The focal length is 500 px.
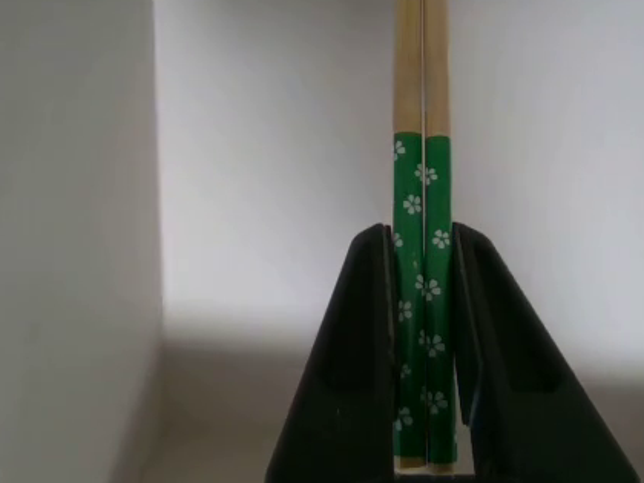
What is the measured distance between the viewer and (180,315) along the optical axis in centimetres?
28.8

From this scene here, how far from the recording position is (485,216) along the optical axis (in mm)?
234

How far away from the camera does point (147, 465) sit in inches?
11.45

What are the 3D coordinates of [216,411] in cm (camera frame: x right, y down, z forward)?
(-6.4, 10.6, 32.0)

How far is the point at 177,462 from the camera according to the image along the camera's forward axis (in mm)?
296

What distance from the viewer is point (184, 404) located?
31.9 cm

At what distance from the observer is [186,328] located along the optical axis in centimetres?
29.3

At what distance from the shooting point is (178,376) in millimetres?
309

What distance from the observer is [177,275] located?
27.4 cm

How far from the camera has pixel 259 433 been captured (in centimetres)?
31.4
